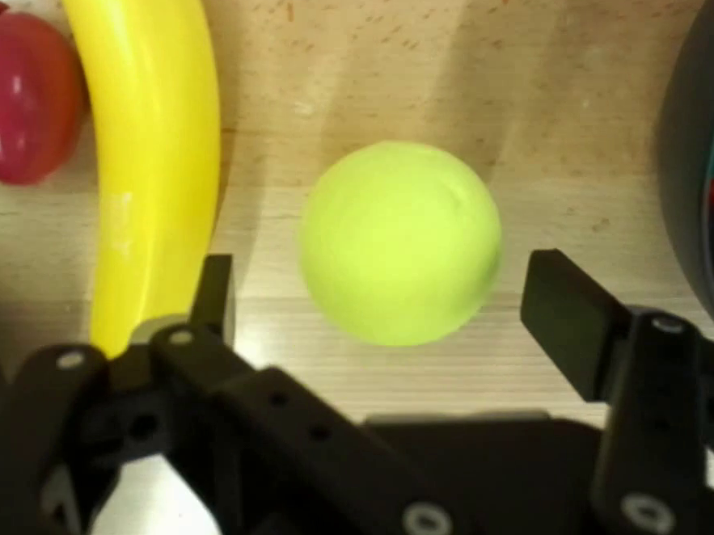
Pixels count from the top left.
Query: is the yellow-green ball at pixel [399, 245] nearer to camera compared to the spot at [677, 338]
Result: Nope
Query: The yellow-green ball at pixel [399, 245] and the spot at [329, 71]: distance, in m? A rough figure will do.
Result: 0.08m
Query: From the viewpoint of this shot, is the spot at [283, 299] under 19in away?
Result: Yep
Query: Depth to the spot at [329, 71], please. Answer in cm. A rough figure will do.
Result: 20cm
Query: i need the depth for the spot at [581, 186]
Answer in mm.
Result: 220mm
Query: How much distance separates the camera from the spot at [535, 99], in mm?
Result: 209mm
